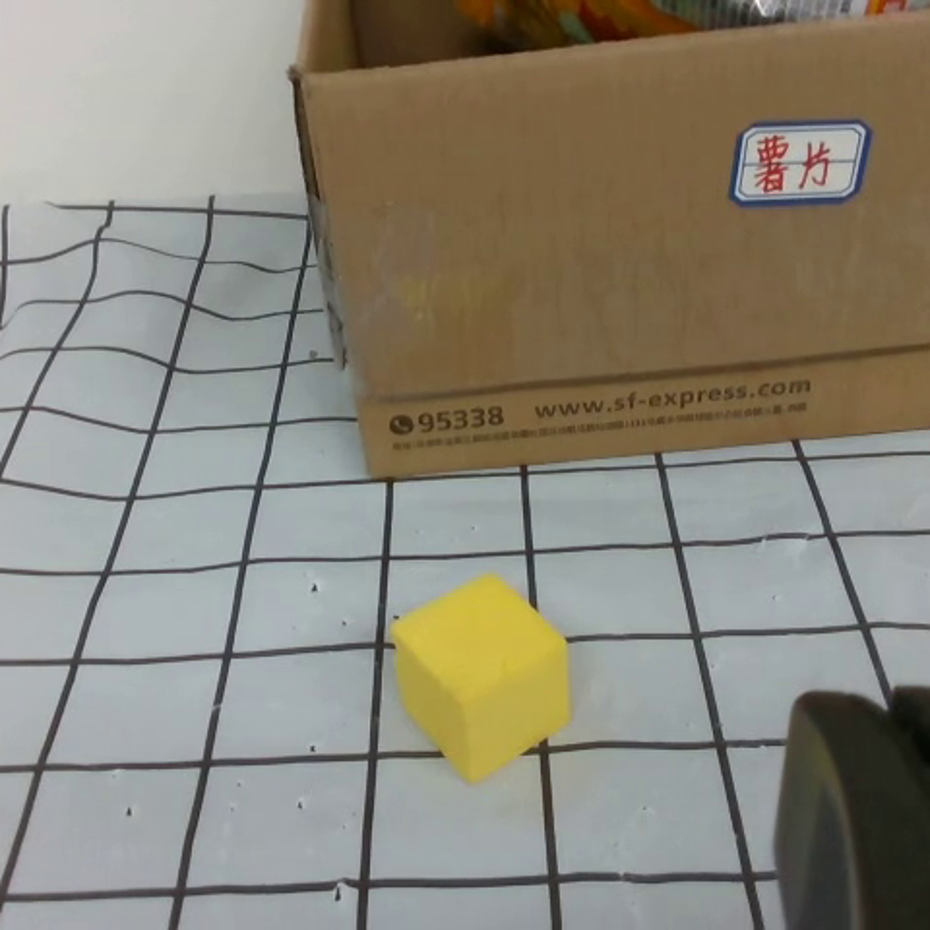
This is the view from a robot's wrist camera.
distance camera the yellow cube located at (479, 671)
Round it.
29 cm

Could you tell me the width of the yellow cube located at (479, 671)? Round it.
5 cm

